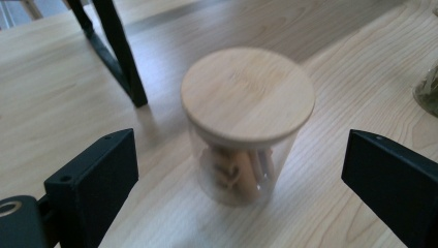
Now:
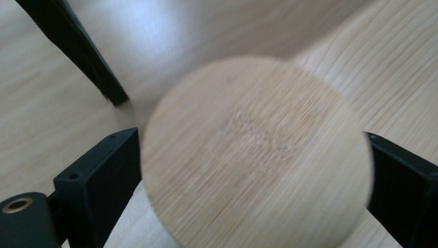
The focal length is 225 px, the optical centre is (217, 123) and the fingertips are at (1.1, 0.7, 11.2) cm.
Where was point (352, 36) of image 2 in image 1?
[319, 64]
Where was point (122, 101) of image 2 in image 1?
[142, 104]
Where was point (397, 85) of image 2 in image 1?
[353, 96]
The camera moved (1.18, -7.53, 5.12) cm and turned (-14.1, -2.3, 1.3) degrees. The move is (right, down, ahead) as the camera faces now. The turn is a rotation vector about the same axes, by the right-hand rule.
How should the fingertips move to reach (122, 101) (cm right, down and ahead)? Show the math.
Same point in image 1: (142, 104)
Lens distortion: small
With the camera's turn undone = (142, 104) rotated by (14.1, 2.3, -1.3) degrees = (147, 48)
Parallax in y = 48 − 101 = -53 px
Pixels from centre = 48 − 123 = -75 px
Depth = (focal length × move down − pixels from centre × move ahead) / parallax = (225 × (-7.53) − (-75) × 5.12) / (-53) = (-1694.25 − (-384)) / (-53) = -1310.25 / (-53) = 24.7 cm
Right of the camera = (x − centre x) × depth / focal length = (122 − 217) × 24.7 / 225 = -10.4 cm
Down from the camera = (y − centre y) × depth / focal length = (101 − 123) × 24.7 / 225 = -2.4 cm
From the fingertips = (right, down, depth) − fingertips = (-10.4, -2.4, 24.7) − (1.1, 0.7, 11.2) = (-11.5, -3.1, 13.5) cm
Would the fingertips close on that exact spot? no
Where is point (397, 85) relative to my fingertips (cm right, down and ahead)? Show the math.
Same point in image 1: (353, 96)
Lens distortion: small
With the camera's turn undone = (353, 96) rotated by (14.1, 2.3, -1.3) degrees = (374, 32)
Parallax in y = 32 − 85 = -53 px
Pixels from centre = 32 − 123 = -91 px
Depth = (focal length × move down − pixels from centre × move ahead) / parallax = (225 × (-7.53) − (-91) × 5.12) / (-53) = (-1694.25 − (-465.92)) / (-53) = -1228.33 / (-53) = 23.2 cm
Right of the camera ≈ 18.8 cm
Down from the camera ≈ -4.0 cm
From the fingertips = (right, down, depth) − fingertips = (18.8, -4.0, 23.2) − (1.1, 0.7, 11.2) = (17.7, -4.7, 12.0) cm
Would the fingertips close on that exact spot? no
